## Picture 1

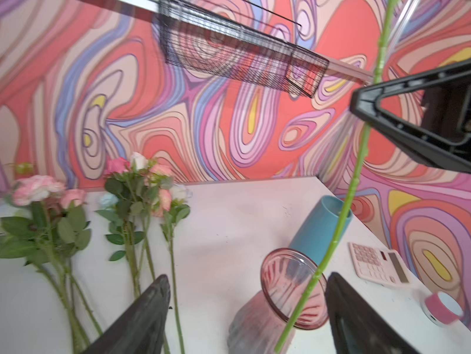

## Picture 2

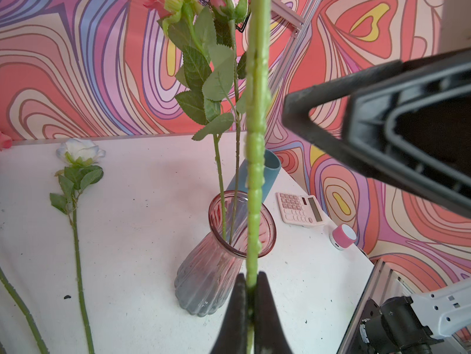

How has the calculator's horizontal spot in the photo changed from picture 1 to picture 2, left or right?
Left.

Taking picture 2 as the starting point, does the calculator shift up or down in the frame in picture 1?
Down.

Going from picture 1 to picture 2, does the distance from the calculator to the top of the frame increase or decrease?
Decrease.

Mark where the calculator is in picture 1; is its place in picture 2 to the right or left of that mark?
Left.

